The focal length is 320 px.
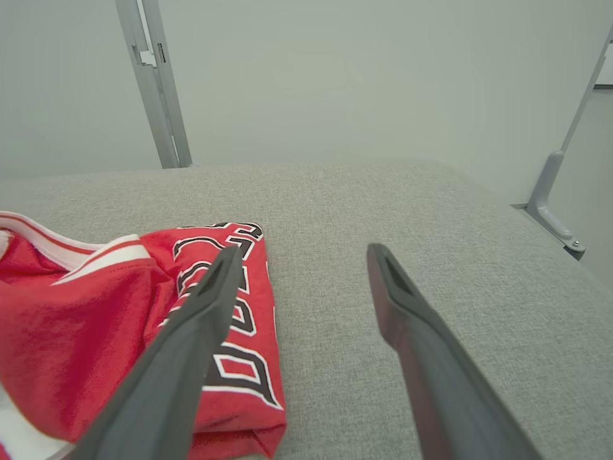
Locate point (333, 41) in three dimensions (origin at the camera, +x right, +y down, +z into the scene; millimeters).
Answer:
(52, -362, 599)

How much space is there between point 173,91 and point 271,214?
0.458 meters

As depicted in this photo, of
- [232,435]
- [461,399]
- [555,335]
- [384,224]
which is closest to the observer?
[461,399]

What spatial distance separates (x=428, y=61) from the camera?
2.130ft

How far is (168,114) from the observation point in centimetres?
63.3

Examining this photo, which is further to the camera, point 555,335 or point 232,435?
point 555,335

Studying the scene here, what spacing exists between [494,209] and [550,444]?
242 mm

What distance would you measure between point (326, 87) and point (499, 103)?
0.415m

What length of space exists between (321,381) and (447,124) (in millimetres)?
726

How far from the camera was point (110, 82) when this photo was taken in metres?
0.579

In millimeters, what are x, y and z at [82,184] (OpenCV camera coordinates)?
(-272, -55, 365)

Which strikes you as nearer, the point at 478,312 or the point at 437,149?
the point at 478,312

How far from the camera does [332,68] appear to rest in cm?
62.7

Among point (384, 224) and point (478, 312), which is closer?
point (478, 312)

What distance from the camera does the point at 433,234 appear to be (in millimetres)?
301

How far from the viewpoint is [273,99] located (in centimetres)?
64.6

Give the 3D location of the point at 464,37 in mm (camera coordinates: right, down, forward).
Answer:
(318, -388, 632)

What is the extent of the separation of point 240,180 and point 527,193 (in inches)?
35.48

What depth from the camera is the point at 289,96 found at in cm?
64.6

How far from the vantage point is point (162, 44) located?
1.850ft

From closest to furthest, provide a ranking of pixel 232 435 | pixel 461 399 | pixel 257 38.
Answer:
1. pixel 461 399
2. pixel 232 435
3. pixel 257 38

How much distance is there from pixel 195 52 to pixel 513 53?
2.161ft

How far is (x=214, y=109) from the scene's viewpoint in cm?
64.2
